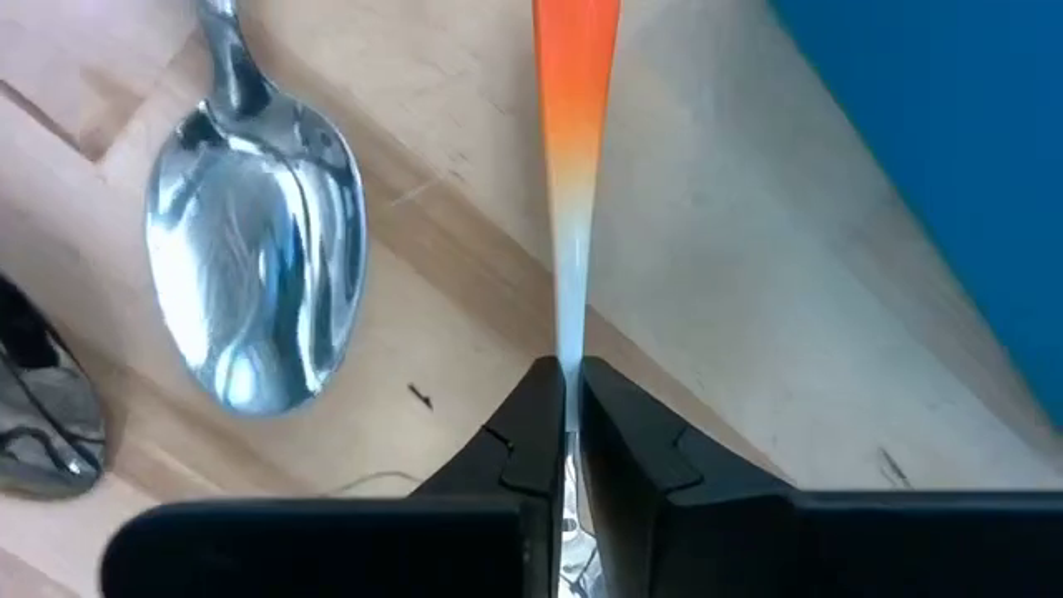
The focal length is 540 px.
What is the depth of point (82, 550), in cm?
12.5
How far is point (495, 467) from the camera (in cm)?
6.4
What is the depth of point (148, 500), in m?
0.124
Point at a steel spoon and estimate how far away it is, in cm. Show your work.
Position in the image: (256, 205)
Edges: (256, 67), (256, 414)
Apparent size = 414 - 67 = 347 px
True size ~ 6.6 cm
Distance = focal length * true size / apparent size = 540 * 6.6 / 347 = 10.3 cm
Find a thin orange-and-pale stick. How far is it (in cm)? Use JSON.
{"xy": [582, 90], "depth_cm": 9.6}
